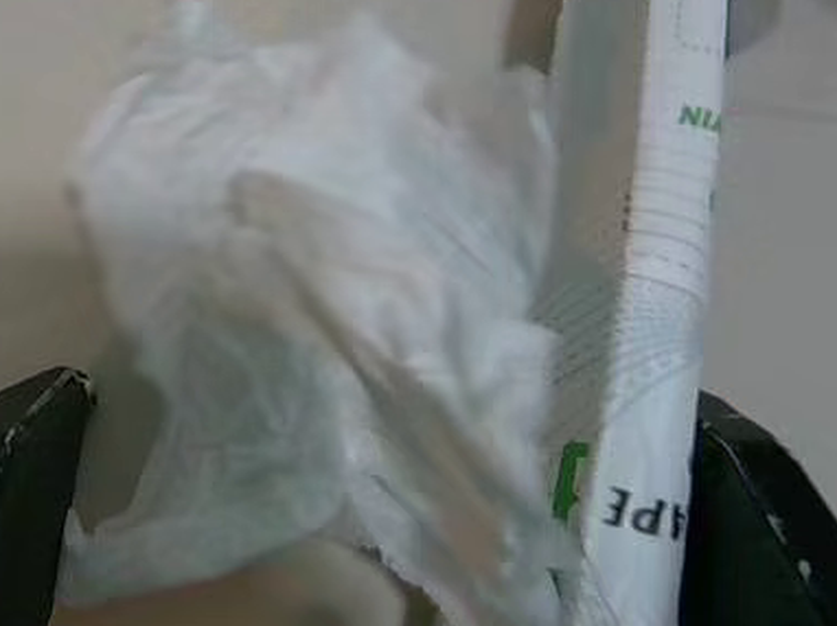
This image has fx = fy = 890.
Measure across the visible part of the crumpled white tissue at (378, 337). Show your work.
True span ≈ 4.9 cm
Edges: (119, 331), (553, 342)
Span in pixels = √((553 - 119)² + (342 - 331)²) = 434 px
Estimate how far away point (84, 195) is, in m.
0.107
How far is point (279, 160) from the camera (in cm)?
10.0
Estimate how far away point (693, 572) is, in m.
0.084
